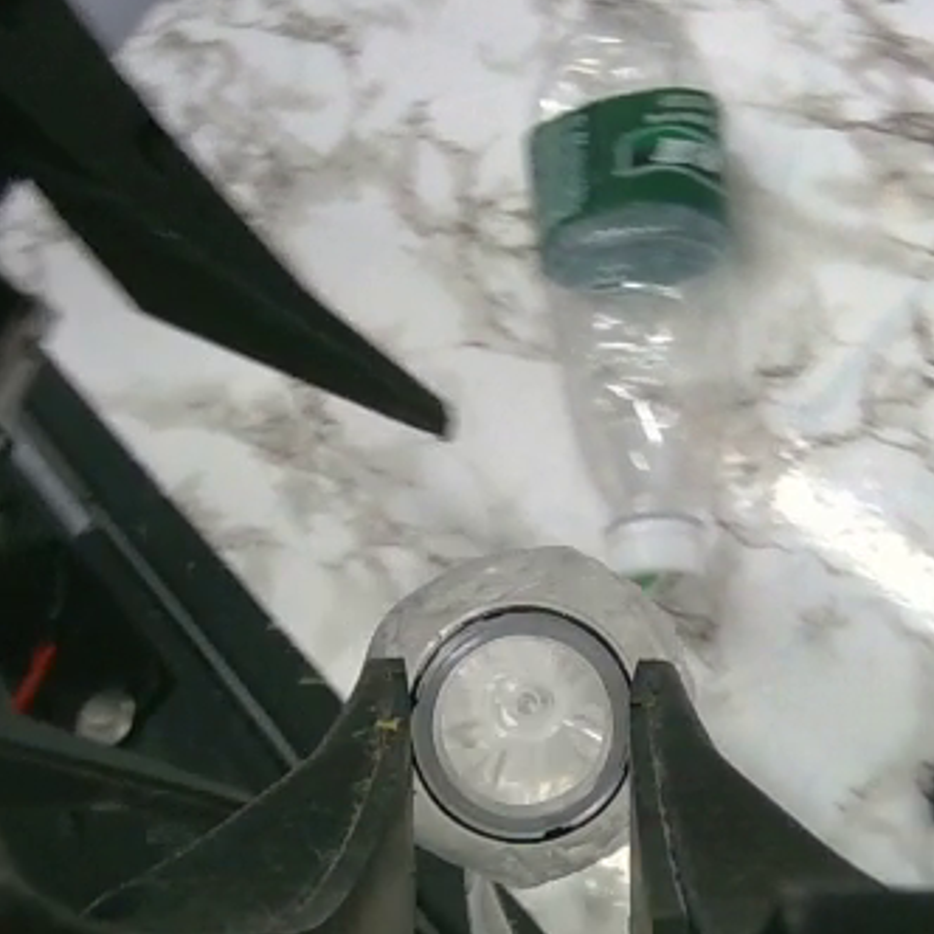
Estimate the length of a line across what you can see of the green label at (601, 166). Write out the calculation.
True size ≈ 6.9 cm
Opposite edges: (533, 175), (720, 151)
Size in the image = √((720 - 533)² + (175 - 151)²) = 189 px
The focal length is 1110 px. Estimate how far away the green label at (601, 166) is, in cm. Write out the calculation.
Depth = focal length · true size / size in the image = 1110 · 6.9 / 189 = 40.5 cm
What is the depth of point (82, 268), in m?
0.605
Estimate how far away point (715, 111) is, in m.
0.409
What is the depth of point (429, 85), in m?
0.525
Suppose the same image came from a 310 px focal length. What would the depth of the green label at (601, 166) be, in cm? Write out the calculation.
Depth = focal length · true size / size in the image = 310 · 6.9 / 189 = 11.3 cm
